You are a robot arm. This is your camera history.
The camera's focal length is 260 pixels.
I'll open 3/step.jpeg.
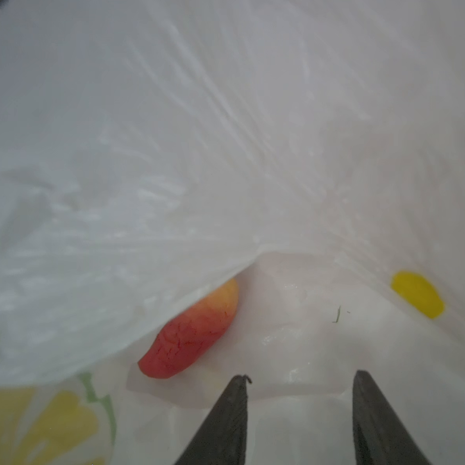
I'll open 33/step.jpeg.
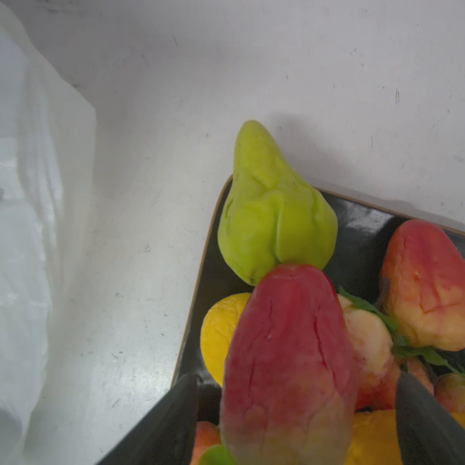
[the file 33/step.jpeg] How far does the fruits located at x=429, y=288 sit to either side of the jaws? 3.2 inches right, approximately.
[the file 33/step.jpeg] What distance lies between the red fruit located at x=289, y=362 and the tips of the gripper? Something like 0.5 inches.
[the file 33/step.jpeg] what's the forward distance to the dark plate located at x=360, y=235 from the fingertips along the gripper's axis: 4.0 inches along the approach axis.
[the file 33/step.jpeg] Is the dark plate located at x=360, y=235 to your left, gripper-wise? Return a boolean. False
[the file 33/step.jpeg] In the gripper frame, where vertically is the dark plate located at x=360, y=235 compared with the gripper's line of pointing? 0.2 inches up.
